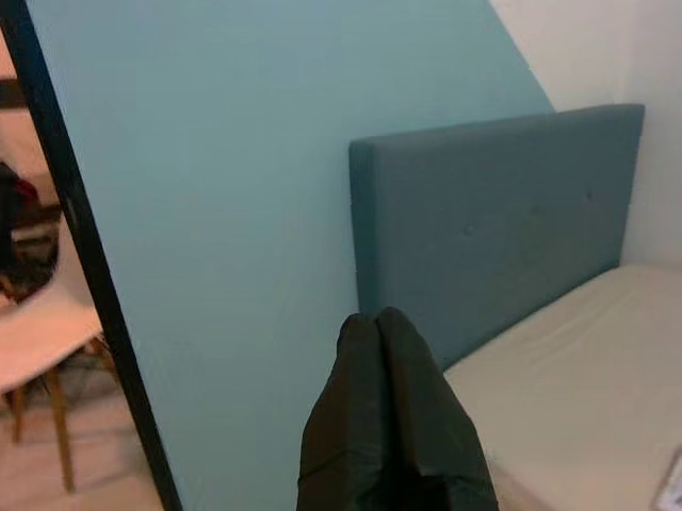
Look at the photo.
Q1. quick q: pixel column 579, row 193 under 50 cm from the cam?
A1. no

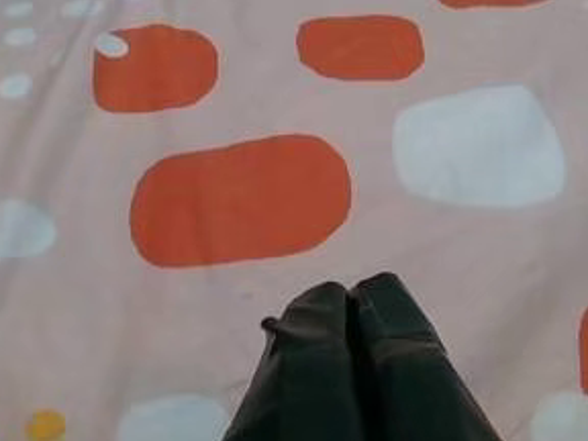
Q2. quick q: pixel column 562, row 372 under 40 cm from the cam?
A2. yes

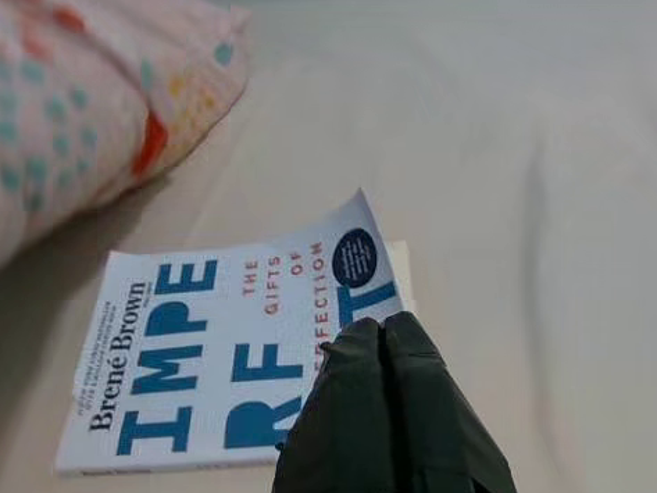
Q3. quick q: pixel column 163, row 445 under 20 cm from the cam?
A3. no

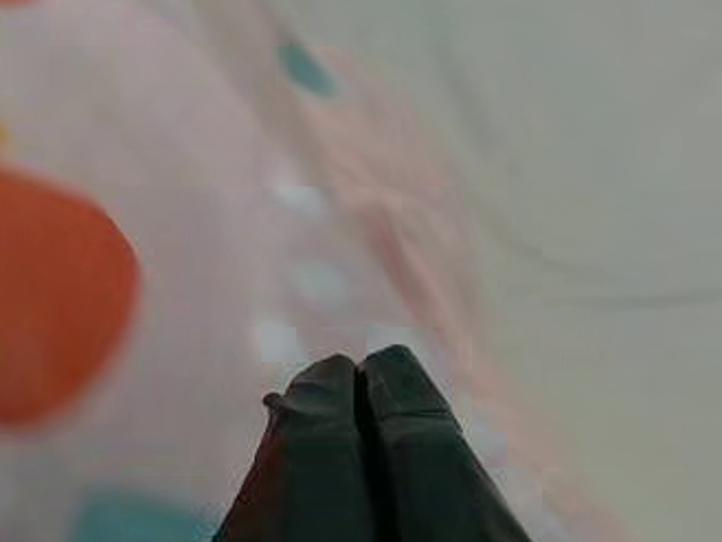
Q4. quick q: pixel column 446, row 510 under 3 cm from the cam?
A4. no

